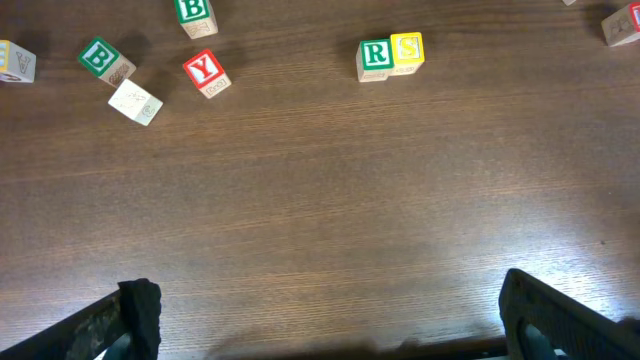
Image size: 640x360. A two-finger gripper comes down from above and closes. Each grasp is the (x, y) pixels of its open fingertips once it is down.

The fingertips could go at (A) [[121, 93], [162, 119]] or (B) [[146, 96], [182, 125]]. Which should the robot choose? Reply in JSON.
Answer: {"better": "A", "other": "finger_hits_object"}

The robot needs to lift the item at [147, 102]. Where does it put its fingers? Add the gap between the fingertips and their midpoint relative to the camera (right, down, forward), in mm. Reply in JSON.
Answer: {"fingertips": [[129, 135], [163, 82]], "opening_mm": 64, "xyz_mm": [-177, -73, 327]}

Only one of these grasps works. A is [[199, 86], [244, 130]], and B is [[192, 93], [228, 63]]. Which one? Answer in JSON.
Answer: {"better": "B", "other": "finger_hits_object"}

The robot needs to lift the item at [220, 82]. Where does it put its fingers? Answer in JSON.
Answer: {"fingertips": [[189, 91], [232, 64]]}

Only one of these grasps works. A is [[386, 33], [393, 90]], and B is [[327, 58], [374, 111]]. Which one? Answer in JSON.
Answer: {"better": "A", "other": "slips"}

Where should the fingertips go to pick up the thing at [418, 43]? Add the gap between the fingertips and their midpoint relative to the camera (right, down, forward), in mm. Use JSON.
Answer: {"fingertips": [[380, 38], [392, 87]], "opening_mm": 54, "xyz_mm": [68, -122, 336]}

